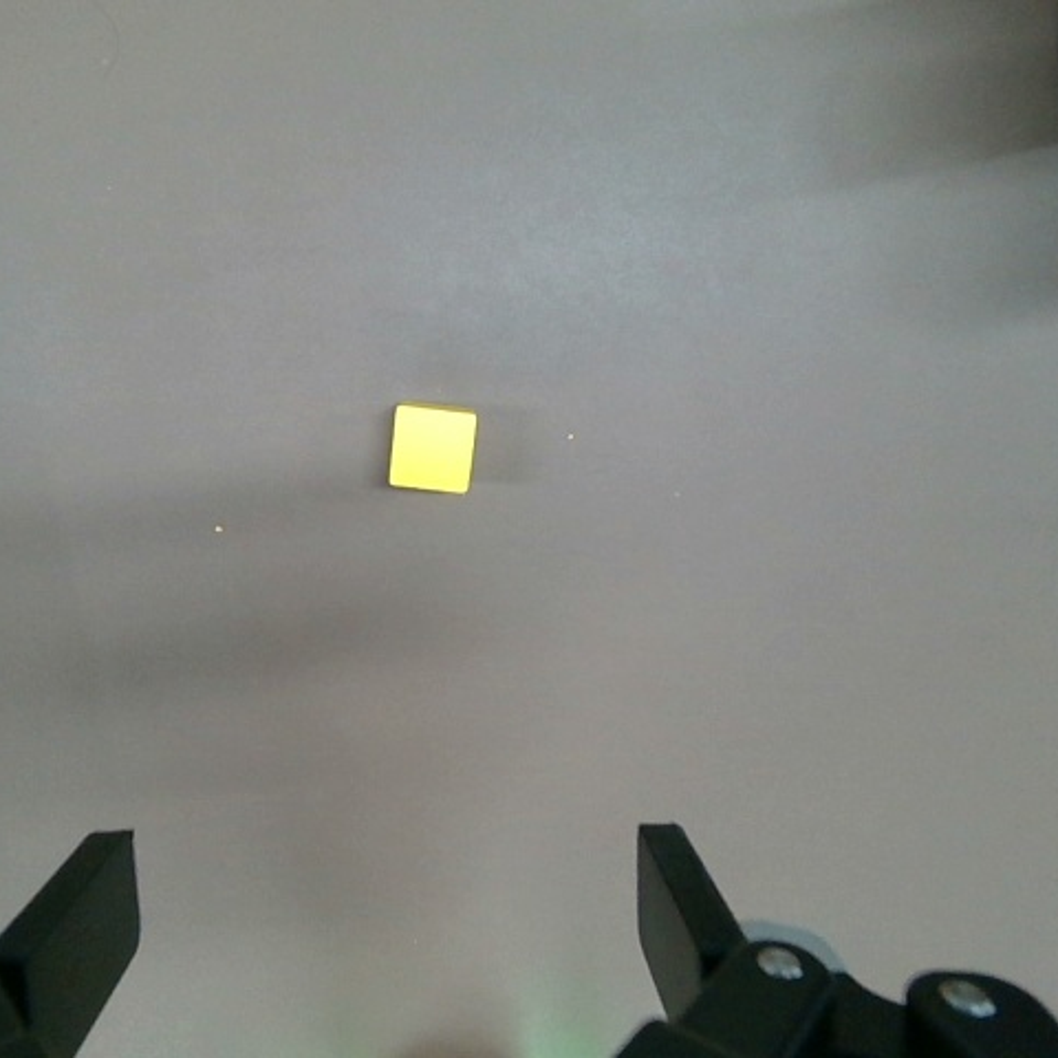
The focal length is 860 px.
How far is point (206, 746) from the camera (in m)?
0.617
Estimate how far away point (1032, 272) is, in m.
0.536
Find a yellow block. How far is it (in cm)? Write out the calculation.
Position in the image: (430, 457)
Endpoints: (428, 490), (437, 407)
Apparent size = √((437 − 428)² + (490 − 407)²) = 83 px
Physical size ≈ 5.1 cm
Depth = focal length × physical size / apparent size = 860 × 5.1 / 83 = 52.8 cm
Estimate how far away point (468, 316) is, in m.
0.550
